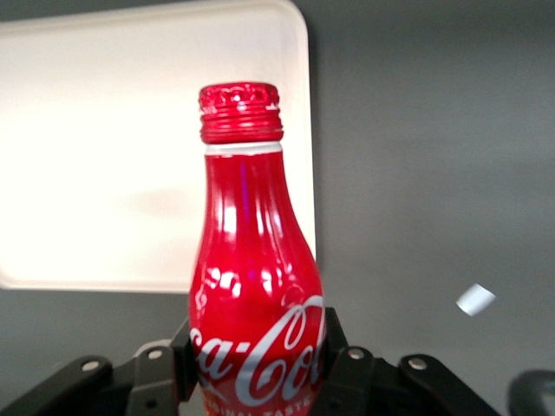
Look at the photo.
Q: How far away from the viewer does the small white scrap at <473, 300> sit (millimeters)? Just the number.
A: 311
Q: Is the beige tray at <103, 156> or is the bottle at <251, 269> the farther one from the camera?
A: beige tray
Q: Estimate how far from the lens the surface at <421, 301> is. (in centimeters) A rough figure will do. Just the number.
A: 32
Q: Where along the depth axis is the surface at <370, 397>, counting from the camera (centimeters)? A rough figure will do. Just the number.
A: 9
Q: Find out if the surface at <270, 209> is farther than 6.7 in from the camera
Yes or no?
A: No
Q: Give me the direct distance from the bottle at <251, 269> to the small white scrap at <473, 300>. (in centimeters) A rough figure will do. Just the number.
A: 29
